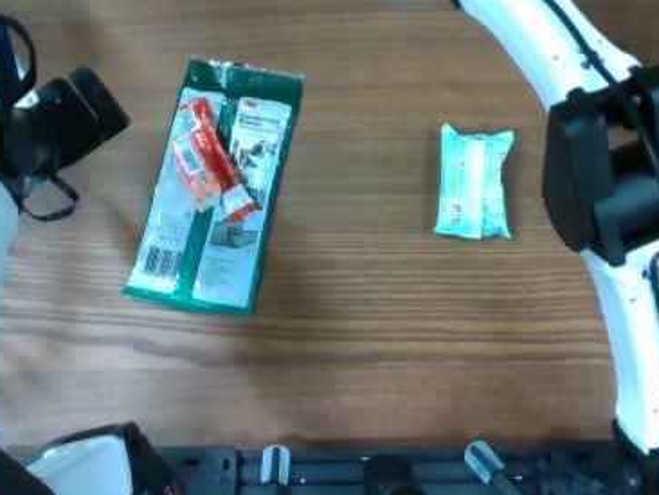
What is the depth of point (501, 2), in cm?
64.3
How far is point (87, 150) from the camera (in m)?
0.715
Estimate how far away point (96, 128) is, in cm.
71.3
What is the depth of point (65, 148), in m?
0.708
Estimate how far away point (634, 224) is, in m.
0.596
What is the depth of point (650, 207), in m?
0.592
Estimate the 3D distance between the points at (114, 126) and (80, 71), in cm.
5.8
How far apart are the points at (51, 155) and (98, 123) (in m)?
0.064
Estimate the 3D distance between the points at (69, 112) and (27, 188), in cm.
7.7
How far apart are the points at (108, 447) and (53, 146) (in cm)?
24.8
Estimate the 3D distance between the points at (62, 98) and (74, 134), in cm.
3.3
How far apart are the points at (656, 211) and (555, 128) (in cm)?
10.3
